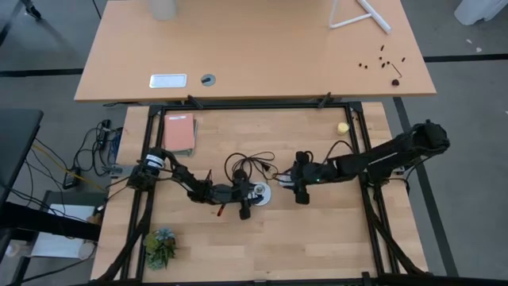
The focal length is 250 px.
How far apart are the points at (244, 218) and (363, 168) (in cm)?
44.2
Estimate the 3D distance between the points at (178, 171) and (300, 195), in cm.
41.2
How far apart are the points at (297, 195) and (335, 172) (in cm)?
16.0
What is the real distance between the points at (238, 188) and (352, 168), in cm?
38.6
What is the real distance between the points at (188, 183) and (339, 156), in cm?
48.6
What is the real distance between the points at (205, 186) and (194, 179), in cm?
9.9
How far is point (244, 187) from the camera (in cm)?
89.8
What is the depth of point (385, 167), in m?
0.869
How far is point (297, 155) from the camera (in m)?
0.925
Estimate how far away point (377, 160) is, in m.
0.736
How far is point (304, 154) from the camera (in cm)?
92.6
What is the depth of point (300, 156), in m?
0.917
